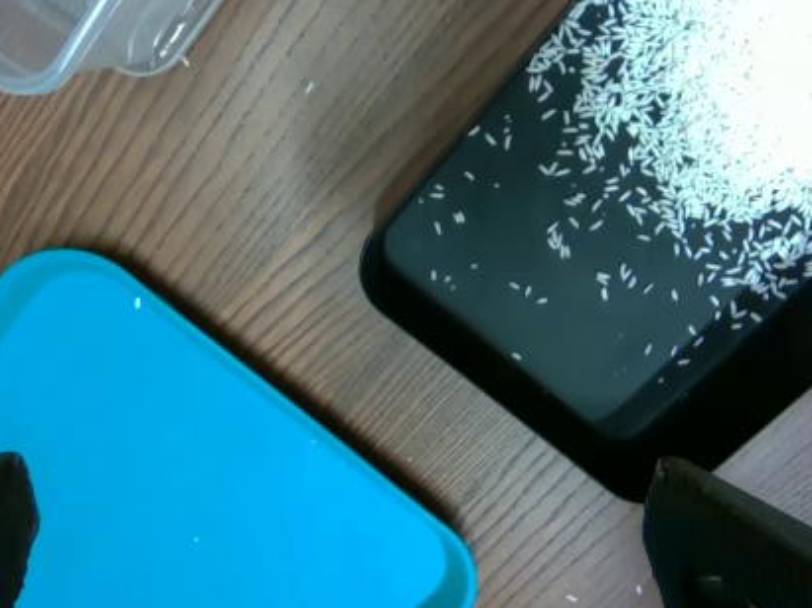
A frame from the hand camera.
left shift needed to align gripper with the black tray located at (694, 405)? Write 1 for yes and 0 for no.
0

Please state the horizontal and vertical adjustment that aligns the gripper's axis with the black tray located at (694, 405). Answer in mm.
Right 175 millimeters / down 126 millimeters.

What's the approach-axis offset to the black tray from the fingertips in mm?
184 millimeters.

